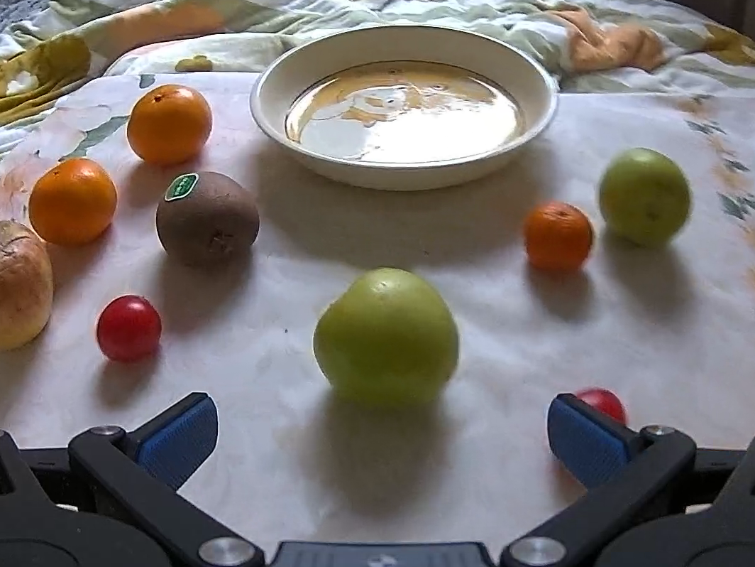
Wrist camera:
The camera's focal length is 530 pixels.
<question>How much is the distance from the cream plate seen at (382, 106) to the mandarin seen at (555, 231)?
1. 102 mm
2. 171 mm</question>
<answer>2. 171 mm</answer>
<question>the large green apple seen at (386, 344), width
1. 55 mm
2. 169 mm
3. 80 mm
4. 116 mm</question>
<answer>1. 55 mm</answer>
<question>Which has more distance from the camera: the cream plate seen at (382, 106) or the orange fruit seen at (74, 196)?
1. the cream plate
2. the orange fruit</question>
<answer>1. the cream plate</answer>
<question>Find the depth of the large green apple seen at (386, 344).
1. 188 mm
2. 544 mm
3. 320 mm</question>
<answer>1. 188 mm</answer>
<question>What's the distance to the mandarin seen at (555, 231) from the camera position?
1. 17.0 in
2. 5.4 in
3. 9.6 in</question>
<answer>3. 9.6 in</answer>
